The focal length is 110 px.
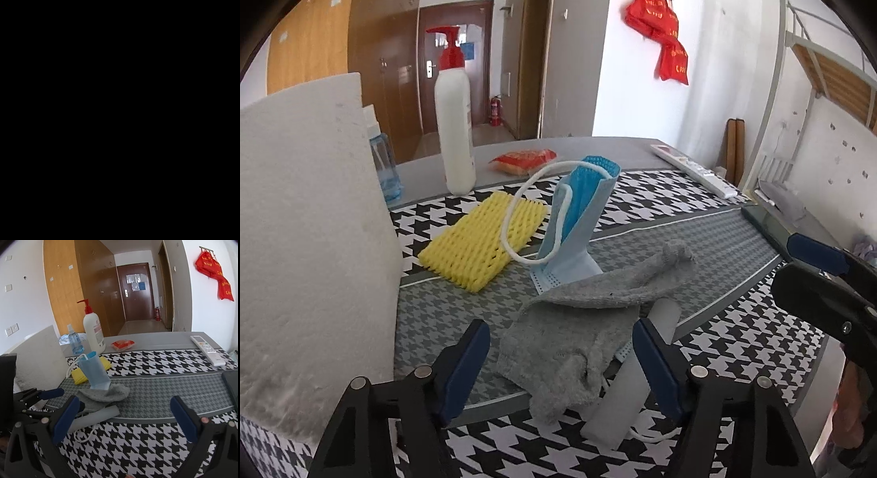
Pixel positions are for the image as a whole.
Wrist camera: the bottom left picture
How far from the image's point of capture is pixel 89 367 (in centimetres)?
20.5

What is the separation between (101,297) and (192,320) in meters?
1.54

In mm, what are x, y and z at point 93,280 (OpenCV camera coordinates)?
(-425, -1252, 1430)

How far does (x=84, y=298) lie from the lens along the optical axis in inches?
49.22

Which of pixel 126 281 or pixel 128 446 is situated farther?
pixel 126 281

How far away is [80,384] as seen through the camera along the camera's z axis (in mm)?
276

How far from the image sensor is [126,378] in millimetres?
267

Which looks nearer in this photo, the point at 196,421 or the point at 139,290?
the point at 196,421

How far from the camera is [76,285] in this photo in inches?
44.91

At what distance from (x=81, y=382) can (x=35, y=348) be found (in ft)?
0.49

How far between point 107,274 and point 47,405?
9.095ft

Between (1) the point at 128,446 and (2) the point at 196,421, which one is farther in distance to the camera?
(1) the point at 128,446

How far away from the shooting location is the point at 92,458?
0.12 metres

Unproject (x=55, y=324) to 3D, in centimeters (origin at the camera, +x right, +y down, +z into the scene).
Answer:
(-98.7, -54.5, 148.0)

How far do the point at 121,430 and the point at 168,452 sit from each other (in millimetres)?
85

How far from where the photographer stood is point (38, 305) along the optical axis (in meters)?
1.10

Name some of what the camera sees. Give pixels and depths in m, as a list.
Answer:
- mask [95, 372]: 0.218 m
- remote [207, 350]: 0.262 m
- small spray bottle [74, 340]: 0.418 m
- sock [104, 396]: 0.196 m
- tube [95, 417]: 0.175 m

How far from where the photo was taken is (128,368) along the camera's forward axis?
0.30 m
